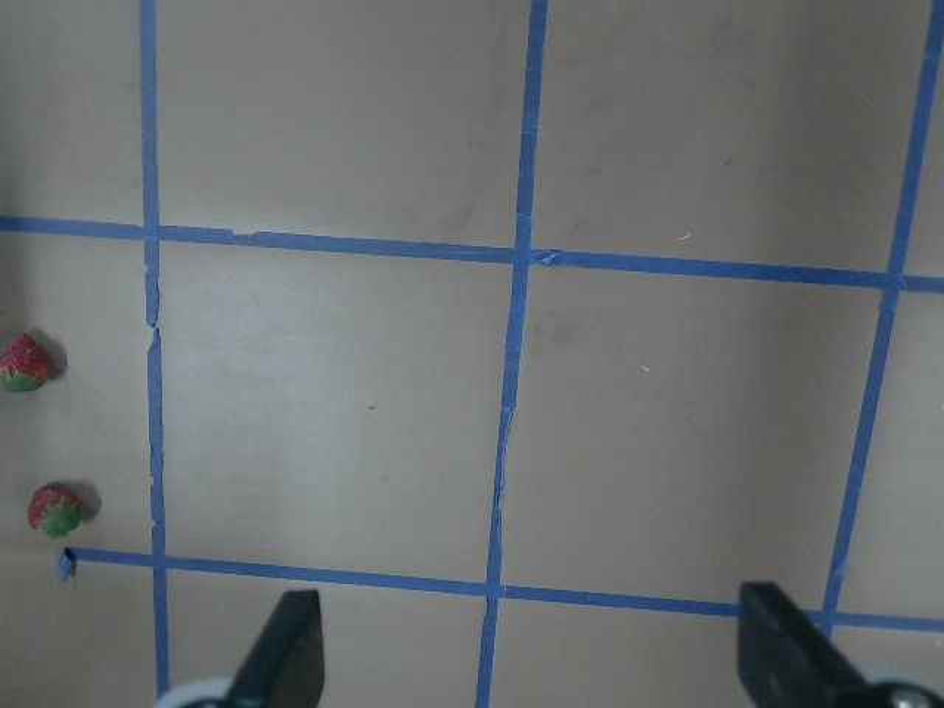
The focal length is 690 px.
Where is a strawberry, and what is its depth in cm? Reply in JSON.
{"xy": [53, 508], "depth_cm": 47.1}
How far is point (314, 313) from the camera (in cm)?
45.6
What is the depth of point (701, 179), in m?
0.427
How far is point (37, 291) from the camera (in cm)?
46.3
